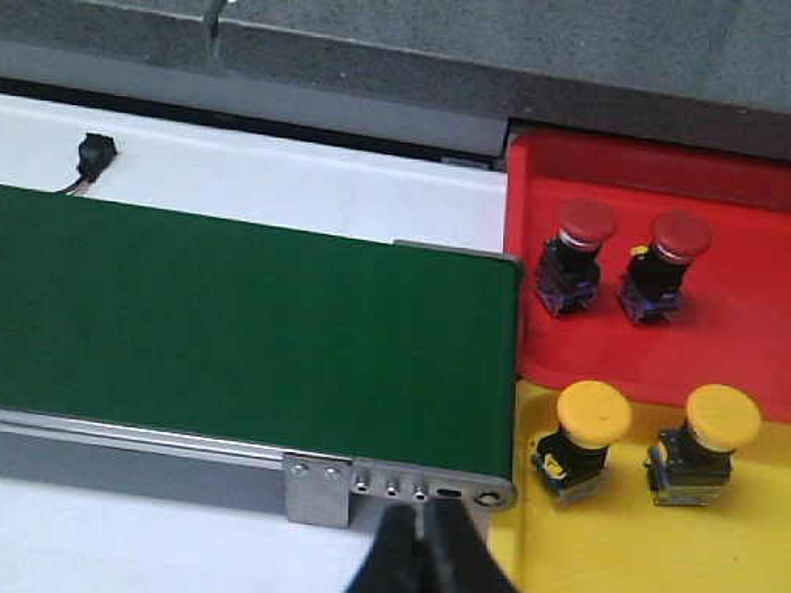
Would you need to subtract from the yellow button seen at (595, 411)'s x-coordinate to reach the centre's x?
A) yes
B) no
A)
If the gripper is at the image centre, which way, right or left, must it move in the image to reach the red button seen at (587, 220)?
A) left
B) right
B)
